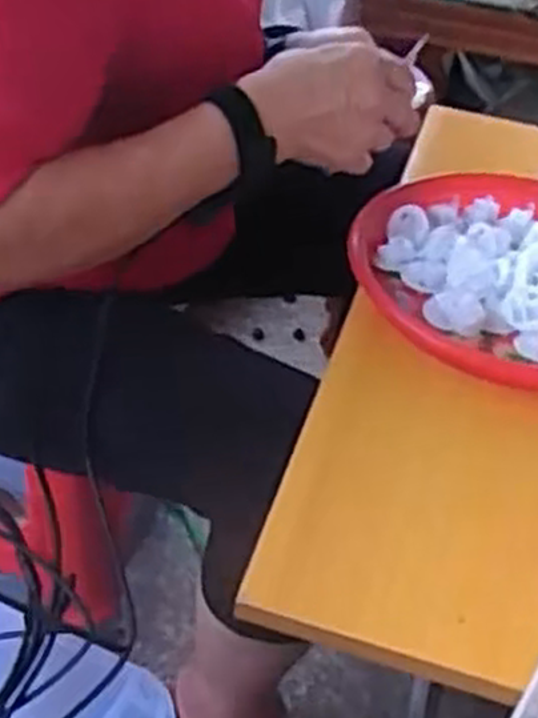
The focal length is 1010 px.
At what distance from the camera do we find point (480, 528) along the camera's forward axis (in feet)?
1.852

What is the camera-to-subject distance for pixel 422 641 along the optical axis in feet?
1.645

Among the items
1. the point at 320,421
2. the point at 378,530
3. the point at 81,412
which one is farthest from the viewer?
the point at 81,412

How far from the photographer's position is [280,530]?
0.543 m

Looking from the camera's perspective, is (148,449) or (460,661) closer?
(460,661)

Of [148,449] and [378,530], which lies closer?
[378,530]

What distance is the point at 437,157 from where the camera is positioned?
92.3cm

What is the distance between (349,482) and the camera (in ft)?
1.898

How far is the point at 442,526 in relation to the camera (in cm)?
56.3

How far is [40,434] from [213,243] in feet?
0.628

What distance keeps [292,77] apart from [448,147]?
1.054 ft

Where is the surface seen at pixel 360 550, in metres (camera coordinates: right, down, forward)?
(0.049, 0.103, 0.541)

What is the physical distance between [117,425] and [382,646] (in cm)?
26.0

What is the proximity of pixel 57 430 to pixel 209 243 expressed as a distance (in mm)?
180

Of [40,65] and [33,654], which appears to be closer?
[40,65]

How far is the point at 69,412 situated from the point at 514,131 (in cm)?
49.3

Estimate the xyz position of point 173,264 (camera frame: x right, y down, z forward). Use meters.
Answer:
(-0.070, -0.069, 0.739)

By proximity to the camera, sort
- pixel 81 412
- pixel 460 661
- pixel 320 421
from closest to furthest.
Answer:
1. pixel 460 661
2. pixel 320 421
3. pixel 81 412

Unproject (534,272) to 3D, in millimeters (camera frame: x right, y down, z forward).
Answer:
(183, -59, 706)

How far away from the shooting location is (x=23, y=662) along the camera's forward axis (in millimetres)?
704

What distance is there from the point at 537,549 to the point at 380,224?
0.292 m

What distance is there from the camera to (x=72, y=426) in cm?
69.2

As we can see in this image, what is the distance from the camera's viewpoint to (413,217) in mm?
750
